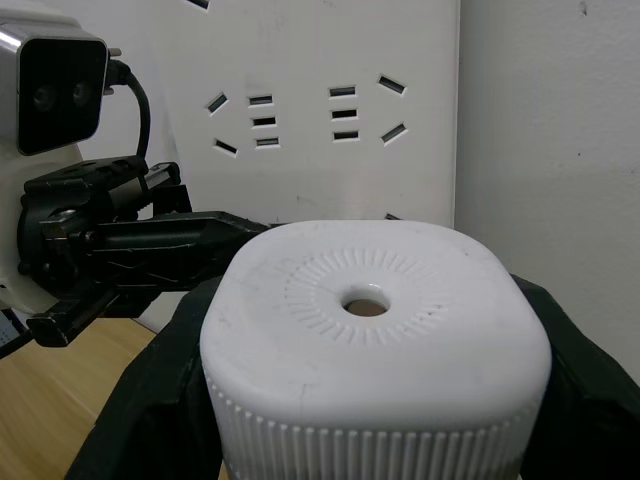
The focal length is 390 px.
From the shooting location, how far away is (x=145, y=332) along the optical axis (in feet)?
1.524

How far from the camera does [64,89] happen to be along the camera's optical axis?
0.420 feet

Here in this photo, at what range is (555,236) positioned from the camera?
0.154 m

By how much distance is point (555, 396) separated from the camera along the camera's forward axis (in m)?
0.063

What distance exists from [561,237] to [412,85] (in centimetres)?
8.9

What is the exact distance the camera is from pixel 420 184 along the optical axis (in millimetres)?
134

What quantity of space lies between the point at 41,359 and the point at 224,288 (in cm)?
51.5

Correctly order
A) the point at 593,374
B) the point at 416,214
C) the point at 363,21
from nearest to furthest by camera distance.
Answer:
1. the point at 593,374
2. the point at 363,21
3. the point at 416,214

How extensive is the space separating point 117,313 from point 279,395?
0.369ft

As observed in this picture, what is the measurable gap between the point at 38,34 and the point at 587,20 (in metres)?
0.166

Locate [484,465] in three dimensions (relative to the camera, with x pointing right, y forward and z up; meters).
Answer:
(0.025, 0.060, -0.035)

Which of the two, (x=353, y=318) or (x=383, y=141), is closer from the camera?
(x=353, y=318)

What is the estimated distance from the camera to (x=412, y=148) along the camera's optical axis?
0.423 ft

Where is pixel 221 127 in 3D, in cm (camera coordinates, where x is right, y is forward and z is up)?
(-3.8, 14.6, 4.2)

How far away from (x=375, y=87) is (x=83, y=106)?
10.4cm

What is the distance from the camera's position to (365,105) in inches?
5.04

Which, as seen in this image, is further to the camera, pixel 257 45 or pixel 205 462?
pixel 257 45

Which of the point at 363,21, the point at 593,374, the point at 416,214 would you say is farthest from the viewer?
the point at 416,214

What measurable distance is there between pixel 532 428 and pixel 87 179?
0.144 metres

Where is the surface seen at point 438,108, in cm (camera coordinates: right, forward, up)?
(3.6, 11.9, 4.0)

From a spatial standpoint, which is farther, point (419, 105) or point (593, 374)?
point (419, 105)

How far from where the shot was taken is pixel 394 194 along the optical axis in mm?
140

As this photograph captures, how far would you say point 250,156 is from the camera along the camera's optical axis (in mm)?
150
